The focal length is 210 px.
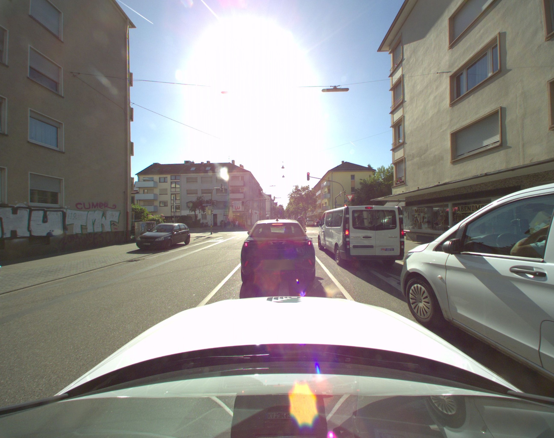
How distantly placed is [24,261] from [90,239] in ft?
12.5

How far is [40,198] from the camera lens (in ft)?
32.6

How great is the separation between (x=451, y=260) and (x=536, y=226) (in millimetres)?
943

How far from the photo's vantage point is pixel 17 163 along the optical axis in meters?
8.58

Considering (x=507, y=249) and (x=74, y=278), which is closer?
(x=507, y=249)

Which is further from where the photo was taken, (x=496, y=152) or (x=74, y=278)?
(x=496, y=152)

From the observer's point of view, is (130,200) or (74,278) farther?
(130,200)

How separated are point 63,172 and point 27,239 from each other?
11.5 ft

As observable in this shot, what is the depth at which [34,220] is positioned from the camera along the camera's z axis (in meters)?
9.12

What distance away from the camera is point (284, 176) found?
1333 inches

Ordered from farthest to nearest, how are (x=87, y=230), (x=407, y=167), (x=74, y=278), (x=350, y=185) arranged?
1. (x=350, y=185)
2. (x=407, y=167)
3. (x=87, y=230)
4. (x=74, y=278)

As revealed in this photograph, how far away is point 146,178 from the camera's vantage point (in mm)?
46402

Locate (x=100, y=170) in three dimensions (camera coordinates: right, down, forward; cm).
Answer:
(-1084, -280, 1243)

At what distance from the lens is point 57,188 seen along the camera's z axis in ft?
33.4

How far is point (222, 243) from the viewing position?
45.3 feet

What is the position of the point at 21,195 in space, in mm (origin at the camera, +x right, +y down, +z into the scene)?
(-10855, -933, 8678)

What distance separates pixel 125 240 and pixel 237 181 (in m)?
33.1

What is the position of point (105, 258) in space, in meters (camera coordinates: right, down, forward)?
(-7.40, 1.71, 8.77)

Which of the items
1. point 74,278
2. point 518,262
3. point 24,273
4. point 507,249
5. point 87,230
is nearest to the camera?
point 518,262

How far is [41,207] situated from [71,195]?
59.7 inches

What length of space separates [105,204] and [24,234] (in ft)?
14.1

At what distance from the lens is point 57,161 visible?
33.3 feet

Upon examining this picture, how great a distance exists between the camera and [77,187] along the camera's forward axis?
1102cm
